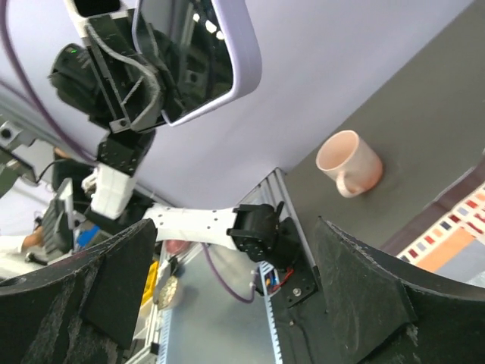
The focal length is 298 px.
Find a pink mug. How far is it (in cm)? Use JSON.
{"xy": [348, 162], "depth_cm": 49.2}
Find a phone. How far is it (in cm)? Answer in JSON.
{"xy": [203, 53], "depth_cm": 12.0}
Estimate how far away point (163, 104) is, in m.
0.218
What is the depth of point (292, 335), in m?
0.484
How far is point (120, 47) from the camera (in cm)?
23.8
